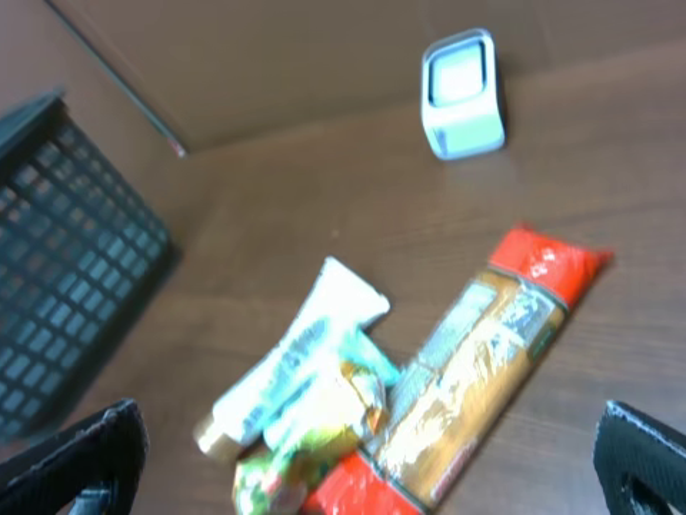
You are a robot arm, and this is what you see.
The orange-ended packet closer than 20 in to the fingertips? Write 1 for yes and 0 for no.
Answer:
1
